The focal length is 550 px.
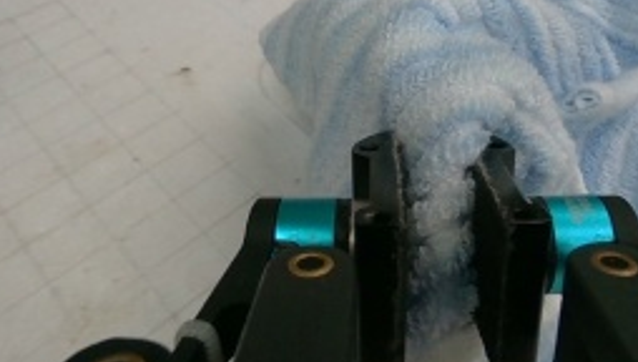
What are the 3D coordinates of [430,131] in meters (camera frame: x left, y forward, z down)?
(-0.020, 0.096, -0.009)

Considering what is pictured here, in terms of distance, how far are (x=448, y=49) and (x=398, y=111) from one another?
0.022 meters

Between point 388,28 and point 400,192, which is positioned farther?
point 388,28

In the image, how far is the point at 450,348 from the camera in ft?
0.301

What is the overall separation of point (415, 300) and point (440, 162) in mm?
24

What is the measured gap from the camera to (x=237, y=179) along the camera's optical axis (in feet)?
0.684

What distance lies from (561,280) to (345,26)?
0.093 meters

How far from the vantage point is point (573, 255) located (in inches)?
2.67

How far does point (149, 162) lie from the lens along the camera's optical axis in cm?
21.8

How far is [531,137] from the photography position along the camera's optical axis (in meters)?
0.103

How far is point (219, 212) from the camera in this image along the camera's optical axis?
20.0cm

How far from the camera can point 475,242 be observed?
0.298ft

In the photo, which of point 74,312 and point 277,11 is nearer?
point 74,312

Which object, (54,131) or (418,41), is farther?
(54,131)

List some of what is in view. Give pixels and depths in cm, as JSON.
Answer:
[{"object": "towel", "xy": [443, 222], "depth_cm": 9.2}]

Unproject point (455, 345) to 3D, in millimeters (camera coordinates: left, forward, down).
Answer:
(-23, 92, 28)

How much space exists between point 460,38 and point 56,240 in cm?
15.4

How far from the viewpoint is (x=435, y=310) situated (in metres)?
0.092
